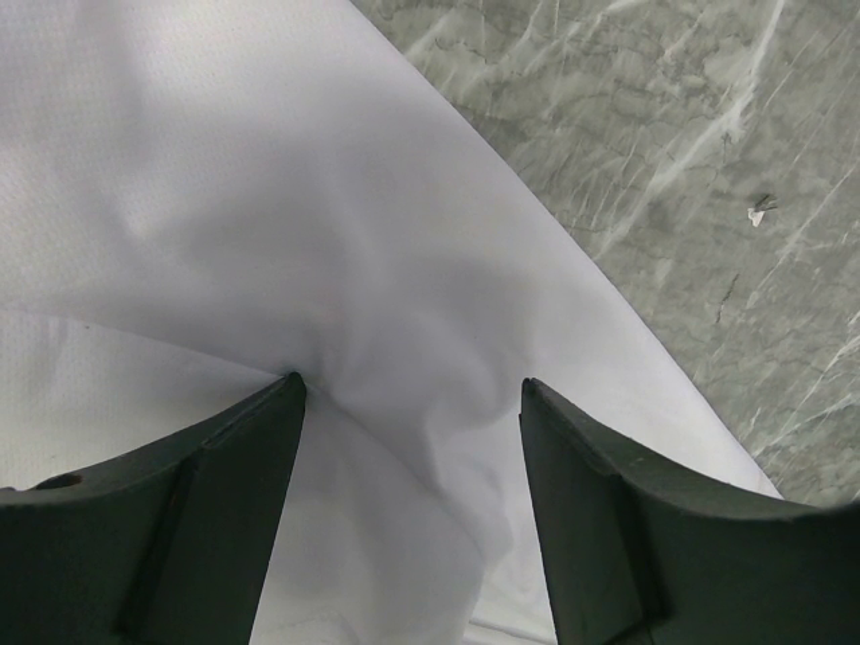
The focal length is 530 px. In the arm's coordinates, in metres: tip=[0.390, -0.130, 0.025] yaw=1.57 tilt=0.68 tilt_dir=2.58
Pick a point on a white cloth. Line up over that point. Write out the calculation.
White cloth: at (246, 200)
Spot straight below the gripper: (394, 373)
Gap right in the image ≈ -0.038 m
Gap up in the image ≈ 0.052 m
Image right, in the arm's axes = (cos(yaw), sin(yaw)) = (cos(1.57), sin(1.57)) = (0.001, 1.000)
Image up, in the arm's axes = (-sin(yaw), cos(yaw)) = (-1.000, 0.001)
Move = gap right × image right + gap up × image up = -0.038 × (0.001, 1.000) + 0.052 × (-1.000, 0.001) = (-0.052, -0.038) m
Target = tip + move = (0.390, -0.130) + (-0.052, -0.038) = (0.338, -0.168) m
Distance to move = √((-0.052)² + (-0.038)²) = 0.064 m
Lined up before the move (within 0.02 m)? 0.064 ≥ 0.02, so no
